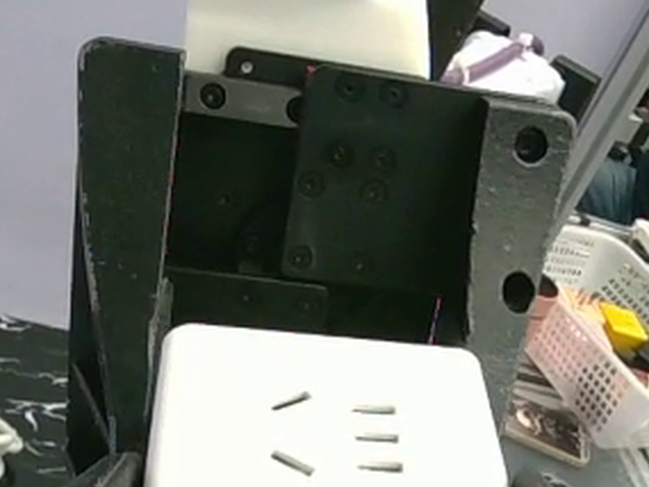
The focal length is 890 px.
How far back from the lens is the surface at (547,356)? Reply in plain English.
The camera is separated from the surface at (547,356) by 1.040 m.
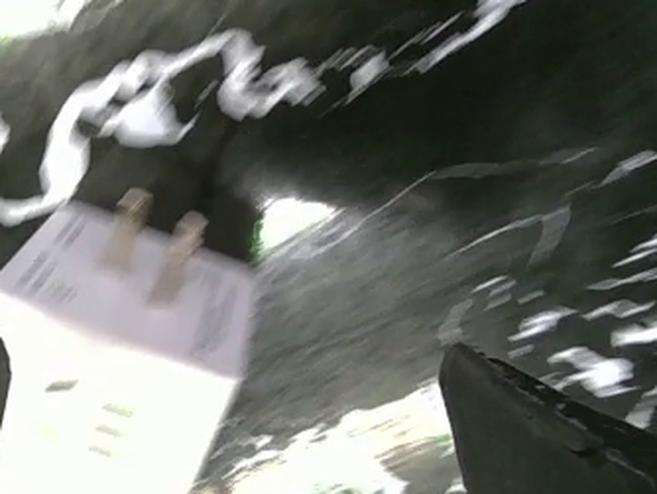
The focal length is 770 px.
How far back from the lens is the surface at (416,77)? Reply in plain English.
The camera is separated from the surface at (416,77) by 0.202 m.
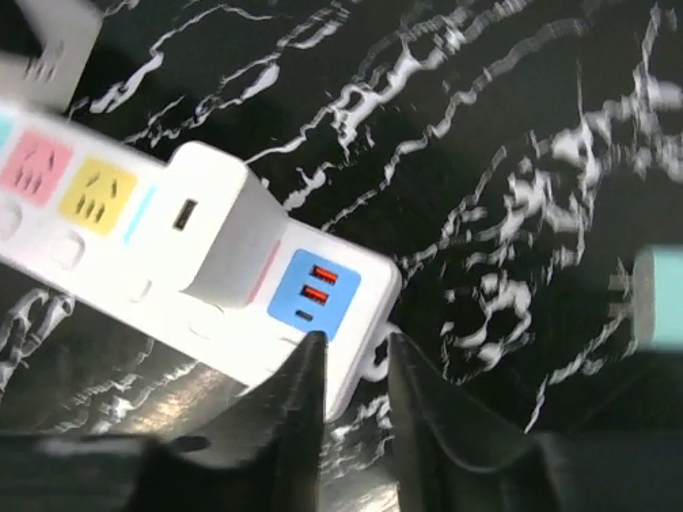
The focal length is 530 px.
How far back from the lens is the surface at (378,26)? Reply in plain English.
The camera is separated from the surface at (378,26) by 0.302 m.
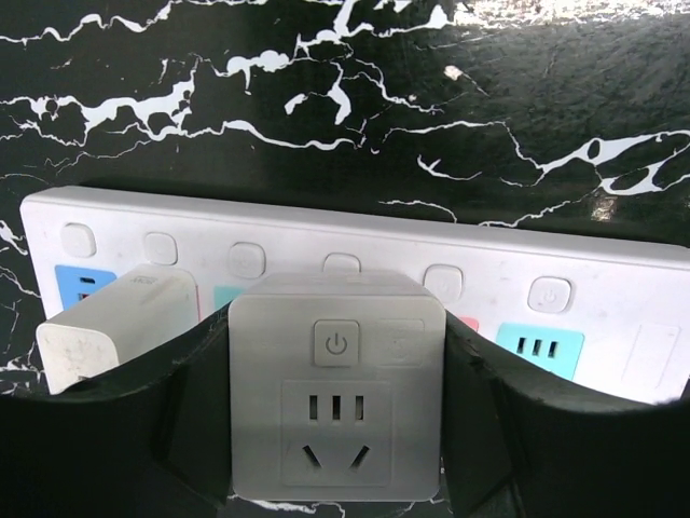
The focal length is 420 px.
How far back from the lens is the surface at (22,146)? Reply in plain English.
The camera is separated from the surface at (22,146) by 0.217 m.
